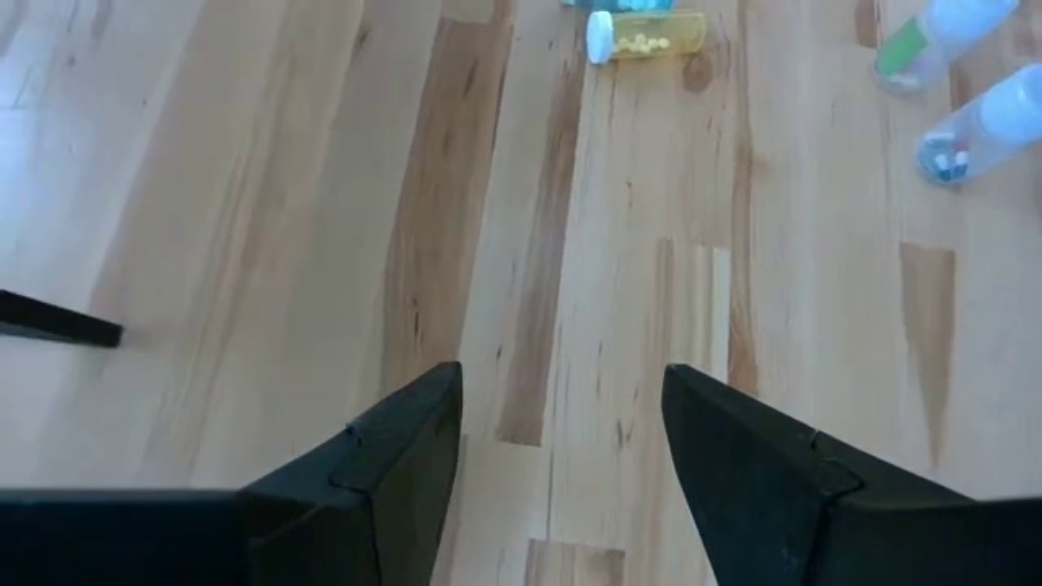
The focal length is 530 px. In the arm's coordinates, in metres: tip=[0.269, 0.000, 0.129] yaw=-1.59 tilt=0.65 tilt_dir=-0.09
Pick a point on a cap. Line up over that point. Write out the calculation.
Cap: pixel (1011, 103)
Spot straight below the gripper: (530, 428)
Error right in the picture ~ 0.223 m
Error up in the picture ~ 0.143 m
Picture right, in the arm's axes = (cos(yaw), sin(yaw)) = (cos(-1.59), sin(-1.59)) = (-0.019, -1.000)
Picture up, in the arm's axes = (-sin(yaw), cos(yaw)) = (1.000, -0.019)
Move = error right * picture right + error up * picture up = 0.223 * (-0.019, -1.000) + 0.143 * (1.000, -0.019) = (0.139, -0.226) m
New position = tip + move = (0.269, 0.000) + (0.139, -0.226) = (0.408, -0.226) m
Distance to move = sqrt(0.139**2 + (-0.226)**2) = 0.265 m
Lined up before the move (within 0.02 m)? 0.265 >= 0.02, so no
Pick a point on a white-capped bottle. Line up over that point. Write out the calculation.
White-capped bottle: pixel (985, 132)
Spot straight below the gripper: (530, 428)
Error right in the picture ~ 0.224 m
Error up in the picture ~ 0.139 m
Picture right, in the arm's axes = (cos(yaw), sin(yaw)) = (cos(-1.59), sin(-1.59)) = (-0.019, -1.000)
Picture up, in the arm's axes = (-sin(yaw), cos(yaw)) = (1.000, -0.019)
Move = error right * picture right + error up * picture up = 0.224 * (-0.019, -1.000) + 0.139 * (1.000, -0.019) = (0.135, -0.227) m
New position = tip + move = (0.269, 0.000) + (0.135, -0.227) = (0.404, -0.227) m
Distance to move = sqrt(0.135**2 + (-0.227)**2) = 0.264 m
Lined up before the move (within 0.02 m)? 0.264 >= 0.02, so no
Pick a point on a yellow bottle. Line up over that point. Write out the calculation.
Yellow bottle: pixel (627, 34)
Spot straight below the gripper: (530, 428)
Error right in the picture ~ 0.056 m
Error up in the picture ~ 0.216 m
Picture right, in the arm's axes = (cos(yaw), sin(yaw)) = (cos(-1.59), sin(-1.59)) = (-0.019, -1.000)
Picture up, in the arm's axes = (-sin(yaw), cos(yaw)) = (1.000, -0.019)
Move = error right * picture right + error up * picture up = 0.056 * (-0.019, -1.000) + 0.216 * (1.000, -0.019) = (0.215, -0.060) m
New position = tip + move = (0.269, 0.000) + (0.215, -0.060) = (0.484, -0.060) m
Distance to move = sqrt(0.215**2 + (-0.060)**2) = 0.223 m
Lined up before the move (within 0.02 m)? 0.223 >= 0.02, so no
